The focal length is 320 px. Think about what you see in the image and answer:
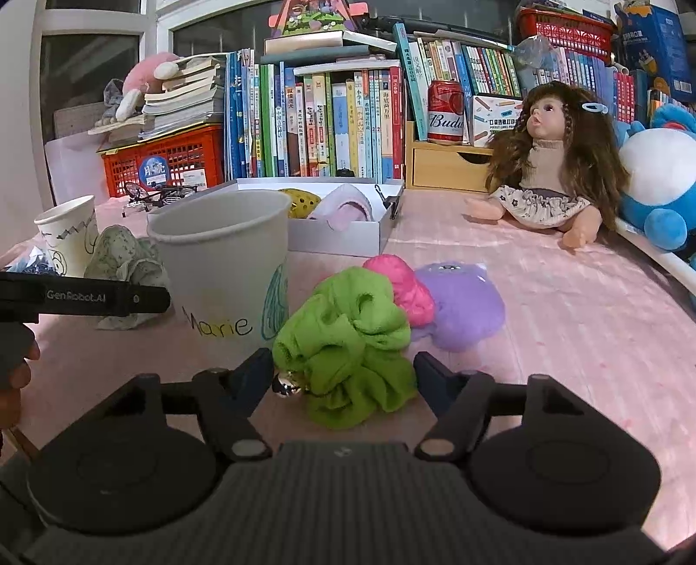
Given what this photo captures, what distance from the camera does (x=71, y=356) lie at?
0.18m

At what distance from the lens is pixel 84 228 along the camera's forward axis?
241mm

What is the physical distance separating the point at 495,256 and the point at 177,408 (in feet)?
1.00

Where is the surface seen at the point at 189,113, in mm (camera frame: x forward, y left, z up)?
(547, 315, 335)

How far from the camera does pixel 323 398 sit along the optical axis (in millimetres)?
138

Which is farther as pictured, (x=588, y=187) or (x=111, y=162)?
(x=111, y=162)

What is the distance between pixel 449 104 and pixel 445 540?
577mm

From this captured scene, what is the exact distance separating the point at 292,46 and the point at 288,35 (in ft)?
0.24

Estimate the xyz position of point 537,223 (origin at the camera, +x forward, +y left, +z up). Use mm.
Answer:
(348, -240, 68)

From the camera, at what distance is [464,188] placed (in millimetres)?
545

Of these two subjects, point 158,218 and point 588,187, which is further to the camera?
point 588,187

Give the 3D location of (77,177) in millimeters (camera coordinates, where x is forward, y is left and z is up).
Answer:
(573, 662, 249)

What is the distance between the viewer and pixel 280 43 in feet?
1.71

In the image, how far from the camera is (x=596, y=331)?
0.615 ft

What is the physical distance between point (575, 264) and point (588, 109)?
8.88 inches

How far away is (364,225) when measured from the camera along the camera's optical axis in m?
0.29

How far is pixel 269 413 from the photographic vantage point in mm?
150

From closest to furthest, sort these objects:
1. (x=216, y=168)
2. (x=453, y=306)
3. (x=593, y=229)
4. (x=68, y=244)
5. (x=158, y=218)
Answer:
(x=158, y=218) → (x=453, y=306) → (x=68, y=244) → (x=593, y=229) → (x=216, y=168)

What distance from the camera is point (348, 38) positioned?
488mm

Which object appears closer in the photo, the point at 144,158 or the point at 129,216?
the point at 129,216

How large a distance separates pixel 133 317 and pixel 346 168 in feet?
1.69

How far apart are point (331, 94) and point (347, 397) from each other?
589 mm

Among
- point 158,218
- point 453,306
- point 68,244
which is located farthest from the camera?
point 68,244
